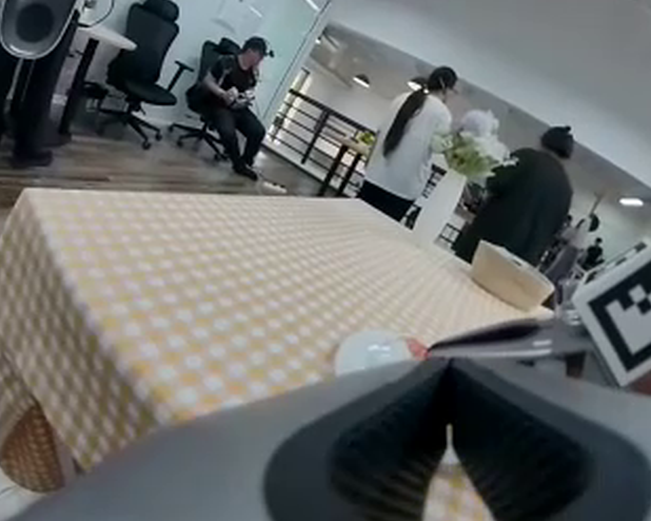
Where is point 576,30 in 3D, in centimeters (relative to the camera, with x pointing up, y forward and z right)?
(277.1, 236.1, 286.4)

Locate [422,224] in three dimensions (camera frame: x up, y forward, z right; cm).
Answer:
(8.4, 74.2, 23.0)

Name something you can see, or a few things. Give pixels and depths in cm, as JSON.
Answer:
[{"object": "plate", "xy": [371, 353], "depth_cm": 29.5}]

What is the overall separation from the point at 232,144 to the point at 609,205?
5495 mm

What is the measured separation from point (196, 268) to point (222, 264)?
31 millimetres

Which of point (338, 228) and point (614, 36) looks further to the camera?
point (614, 36)

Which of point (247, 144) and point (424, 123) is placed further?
point (247, 144)

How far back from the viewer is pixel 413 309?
44.2cm

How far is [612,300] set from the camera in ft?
0.450

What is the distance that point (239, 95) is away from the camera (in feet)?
9.155

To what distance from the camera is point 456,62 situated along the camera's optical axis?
321.2 cm

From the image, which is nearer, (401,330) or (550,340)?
(550,340)

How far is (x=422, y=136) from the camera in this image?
1789mm

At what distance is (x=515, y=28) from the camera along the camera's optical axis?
8.986 ft

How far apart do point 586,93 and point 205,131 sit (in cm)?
438.7

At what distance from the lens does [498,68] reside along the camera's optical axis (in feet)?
9.779

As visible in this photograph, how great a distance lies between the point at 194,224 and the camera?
37.6 centimetres

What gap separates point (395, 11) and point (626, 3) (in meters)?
2.948
